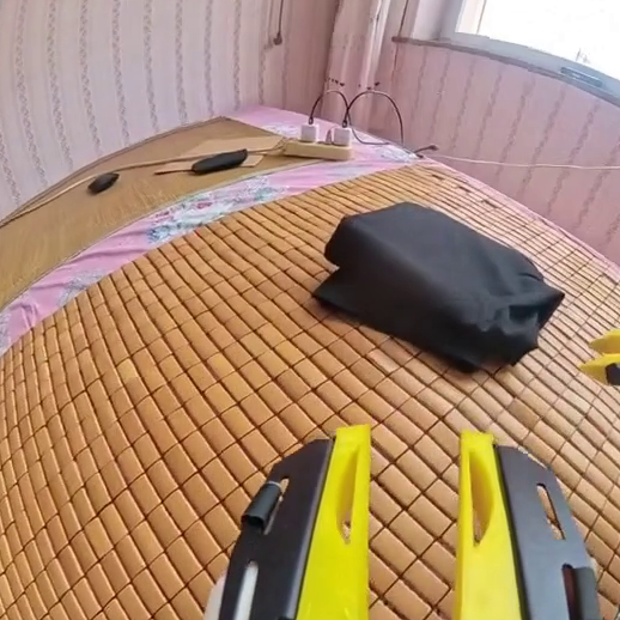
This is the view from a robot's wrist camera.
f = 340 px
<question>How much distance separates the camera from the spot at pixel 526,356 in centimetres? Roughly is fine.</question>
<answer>About 39 centimetres</answer>
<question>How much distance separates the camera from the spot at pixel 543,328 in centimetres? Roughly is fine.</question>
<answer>About 44 centimetres</answer>
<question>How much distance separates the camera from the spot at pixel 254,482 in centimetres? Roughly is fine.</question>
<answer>About 30 centimetres</answer>
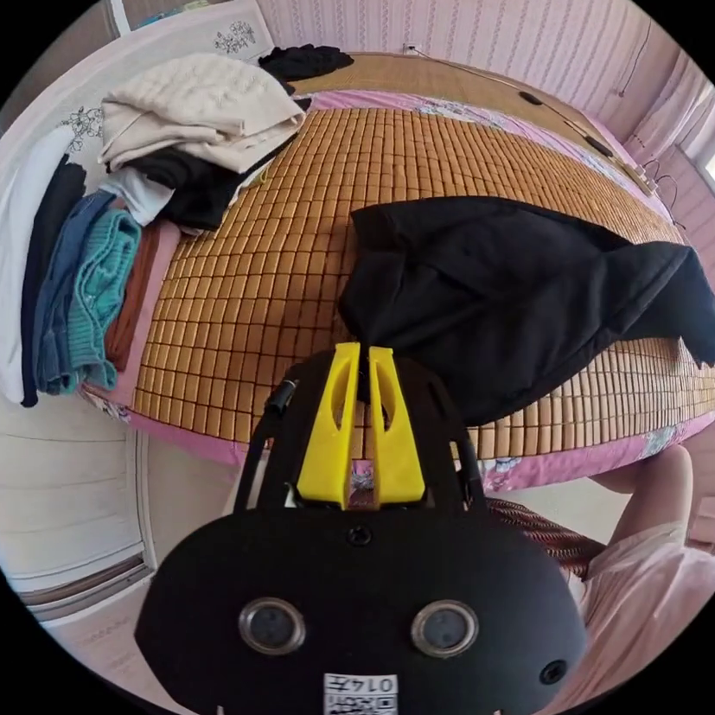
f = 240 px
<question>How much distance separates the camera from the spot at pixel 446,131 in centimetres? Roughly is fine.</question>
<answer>About 49 centimetres</answer>
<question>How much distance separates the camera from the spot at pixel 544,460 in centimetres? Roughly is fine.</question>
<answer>About 30 centimetres</answer>
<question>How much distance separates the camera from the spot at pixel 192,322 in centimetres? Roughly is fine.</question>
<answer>About 37 centimetres</answer>
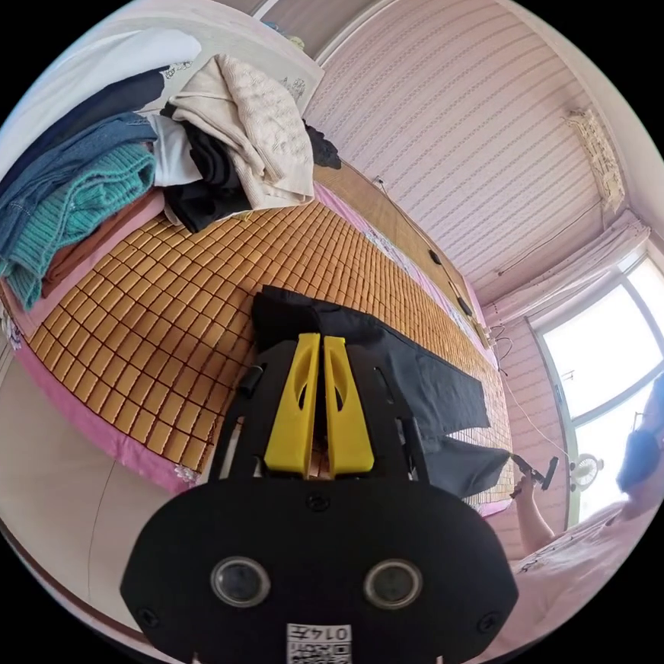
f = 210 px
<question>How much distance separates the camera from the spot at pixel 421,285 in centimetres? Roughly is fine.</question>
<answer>About 106 centimetres</answer>
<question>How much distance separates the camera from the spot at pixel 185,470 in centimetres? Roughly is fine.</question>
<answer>About 22 centimetres</answer>
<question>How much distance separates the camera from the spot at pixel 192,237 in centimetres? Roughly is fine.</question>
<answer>About 38 centimetres</answer>
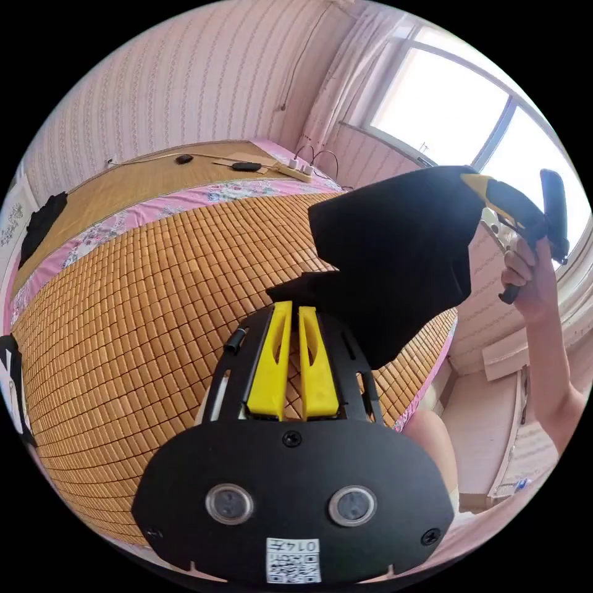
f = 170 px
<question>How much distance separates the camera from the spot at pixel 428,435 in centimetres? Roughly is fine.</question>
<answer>About 29 centimetres</answer>
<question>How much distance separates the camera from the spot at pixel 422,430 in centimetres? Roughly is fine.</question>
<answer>About 30 centimetres</answer>
